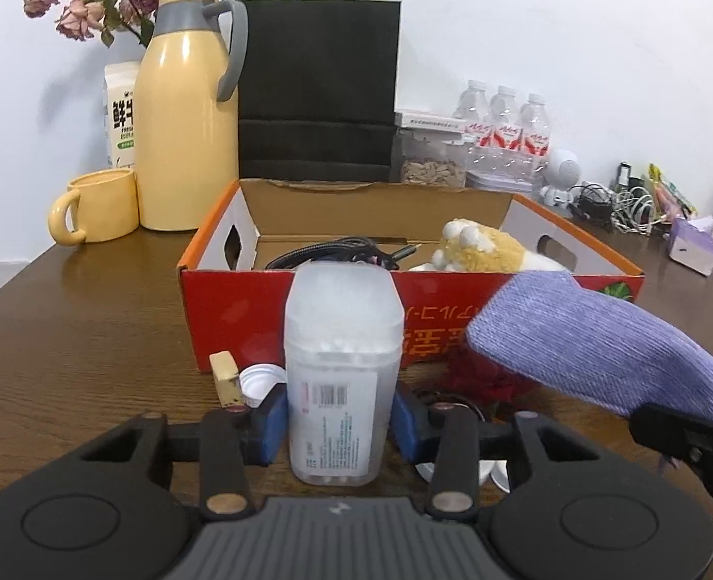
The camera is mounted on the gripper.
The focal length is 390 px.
The surface at (346,51) is how far from the camera? Measure in cm. No need to be exact. Answer in JSON.
Answer: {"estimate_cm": 49}
If I'm looking through this camera, how far away is the surface at (418,203)? Measure in cm. No need to be exact. Answer in JSON.
Answer: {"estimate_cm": 43}
Between the surface at (464,293) and the surface at (377,287), which is nearer the lens? Answer in JSON.
Answer: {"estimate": "surface at (377,287)"}
What depth does the camera see the surface at (404,37) at? Measure in cm. No need to be exact. Answer in JSON.
Answer: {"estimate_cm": 58}
